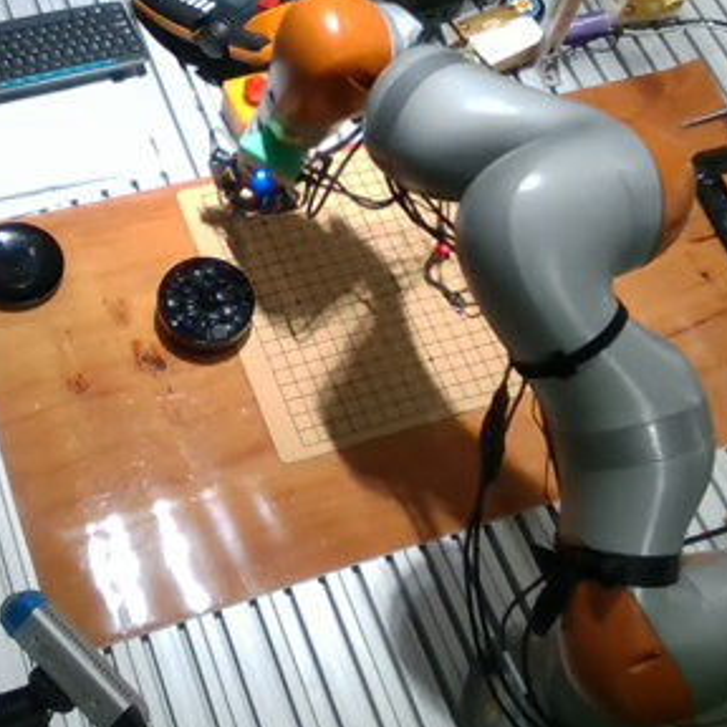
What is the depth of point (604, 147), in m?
0.94
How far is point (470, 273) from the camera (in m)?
0.96
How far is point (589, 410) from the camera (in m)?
0.96
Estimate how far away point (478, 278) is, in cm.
95.3
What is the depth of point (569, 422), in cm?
98.0
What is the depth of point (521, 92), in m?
1.05
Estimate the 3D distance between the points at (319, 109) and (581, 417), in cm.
48.4
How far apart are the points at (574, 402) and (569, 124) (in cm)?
24.4
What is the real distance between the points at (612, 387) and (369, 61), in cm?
46.3
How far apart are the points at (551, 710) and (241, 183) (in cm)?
75.9
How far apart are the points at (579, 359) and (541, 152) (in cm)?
17.4
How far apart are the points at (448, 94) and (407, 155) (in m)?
0.07
